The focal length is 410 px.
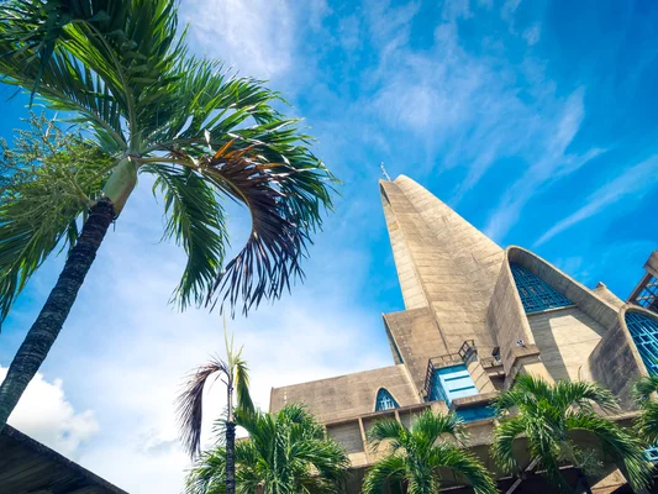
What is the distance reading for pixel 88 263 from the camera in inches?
159

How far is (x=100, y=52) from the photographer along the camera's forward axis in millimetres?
4135

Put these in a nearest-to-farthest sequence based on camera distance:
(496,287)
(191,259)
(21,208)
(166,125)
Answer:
1. (21,208)
2. (166,125)
3. (191,259)
4. (496,287)

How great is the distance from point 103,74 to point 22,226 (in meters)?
1.92

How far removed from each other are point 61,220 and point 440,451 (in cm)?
794

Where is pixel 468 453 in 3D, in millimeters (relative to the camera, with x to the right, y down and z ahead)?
(3310, 4915, 9821)

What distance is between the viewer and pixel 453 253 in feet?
130

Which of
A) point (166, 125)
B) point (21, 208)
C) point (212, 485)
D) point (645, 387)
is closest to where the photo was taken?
point (21, 208)

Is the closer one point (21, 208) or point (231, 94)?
point (21, 208)

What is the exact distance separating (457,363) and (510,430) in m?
14.7

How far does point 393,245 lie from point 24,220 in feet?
148

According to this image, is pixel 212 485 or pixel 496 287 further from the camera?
pixel 496 287

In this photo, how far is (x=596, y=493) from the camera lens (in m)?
11.0

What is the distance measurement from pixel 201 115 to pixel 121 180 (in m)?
1.23

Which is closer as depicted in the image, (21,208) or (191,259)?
(21,208)

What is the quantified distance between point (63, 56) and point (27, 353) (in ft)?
10.6

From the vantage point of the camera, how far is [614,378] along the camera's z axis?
54.4 feet

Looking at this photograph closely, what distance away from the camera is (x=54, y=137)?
4255 mm

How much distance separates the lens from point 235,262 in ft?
17.2

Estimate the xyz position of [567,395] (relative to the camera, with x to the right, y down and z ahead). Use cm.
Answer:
(519, 325, 907)

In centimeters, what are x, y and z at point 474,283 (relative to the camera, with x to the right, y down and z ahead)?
(1286, 322, 3656)

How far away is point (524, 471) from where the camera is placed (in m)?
9.98

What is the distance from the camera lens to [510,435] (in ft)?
28.6
